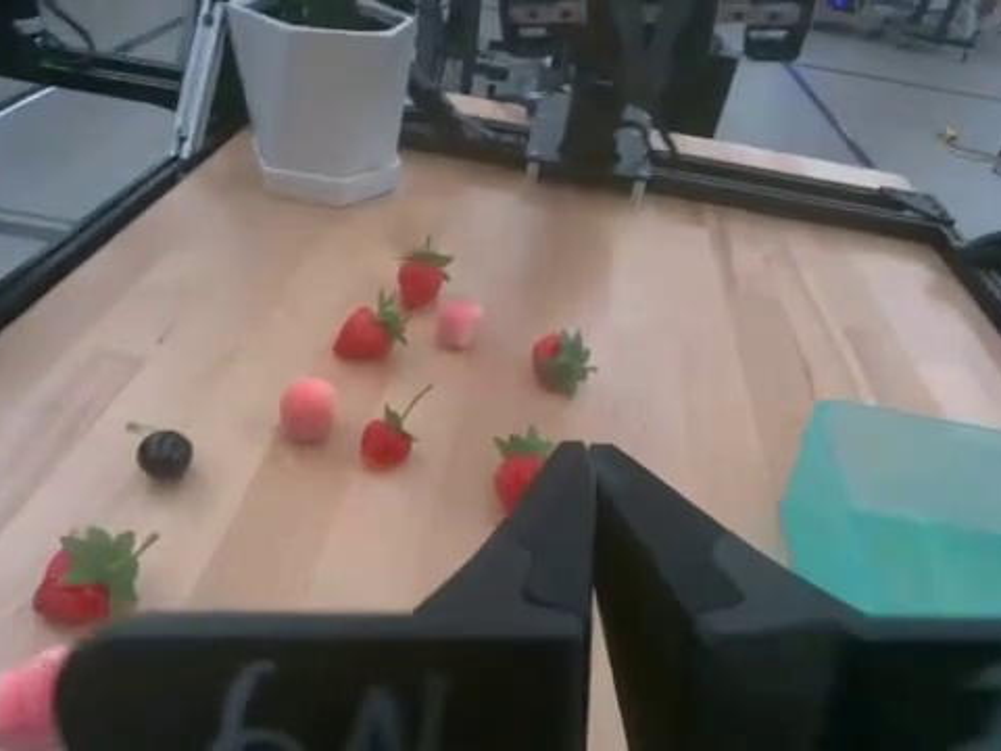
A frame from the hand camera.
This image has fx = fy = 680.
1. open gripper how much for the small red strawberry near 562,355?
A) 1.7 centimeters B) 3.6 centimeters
B
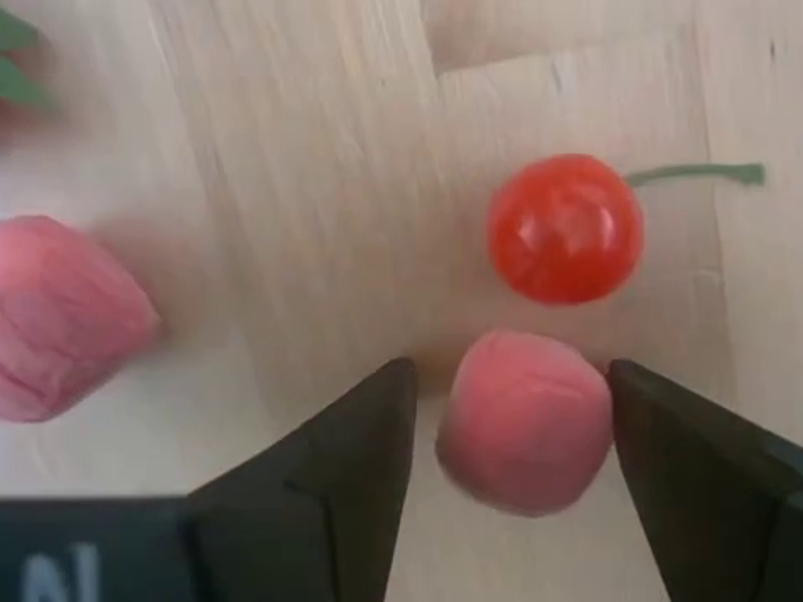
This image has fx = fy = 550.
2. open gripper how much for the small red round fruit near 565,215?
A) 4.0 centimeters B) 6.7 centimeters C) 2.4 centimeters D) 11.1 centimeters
C
